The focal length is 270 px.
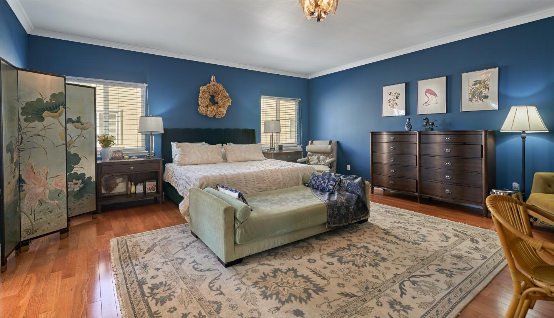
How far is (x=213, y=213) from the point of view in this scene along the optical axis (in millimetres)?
2445

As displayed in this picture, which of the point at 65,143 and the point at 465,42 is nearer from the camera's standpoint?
the point at 65,143

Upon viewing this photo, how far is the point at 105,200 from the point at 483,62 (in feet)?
20.1

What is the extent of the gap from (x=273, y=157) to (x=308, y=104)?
82.5 inches

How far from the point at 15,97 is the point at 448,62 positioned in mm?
5716

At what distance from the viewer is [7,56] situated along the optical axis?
115 inches

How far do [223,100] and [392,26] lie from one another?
328 cm

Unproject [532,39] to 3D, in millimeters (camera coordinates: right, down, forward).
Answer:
(3440, -1605, 3652)

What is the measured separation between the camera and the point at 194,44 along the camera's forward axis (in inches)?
181

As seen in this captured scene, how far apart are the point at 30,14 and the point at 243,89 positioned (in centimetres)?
353

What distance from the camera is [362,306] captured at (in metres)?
1.81

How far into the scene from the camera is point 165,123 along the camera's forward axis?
16.6 feet

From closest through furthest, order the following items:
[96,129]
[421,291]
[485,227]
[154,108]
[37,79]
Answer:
[421,291] < [37,79] < [485,227] < [96,129] < [154,108]

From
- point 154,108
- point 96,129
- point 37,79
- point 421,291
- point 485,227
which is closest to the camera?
point 421,291

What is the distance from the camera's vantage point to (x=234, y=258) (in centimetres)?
237

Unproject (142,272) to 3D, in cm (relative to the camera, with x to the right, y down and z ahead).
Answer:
(-113, 96, 229)

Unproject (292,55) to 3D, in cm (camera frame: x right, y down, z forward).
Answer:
(29, -201, 526)

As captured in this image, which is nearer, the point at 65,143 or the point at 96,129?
the point at 65,143

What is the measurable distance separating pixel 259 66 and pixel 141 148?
305 centimetres

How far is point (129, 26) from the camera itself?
3803 mm

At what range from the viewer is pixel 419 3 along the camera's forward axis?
10.5 feet

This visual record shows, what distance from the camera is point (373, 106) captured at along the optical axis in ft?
18.7
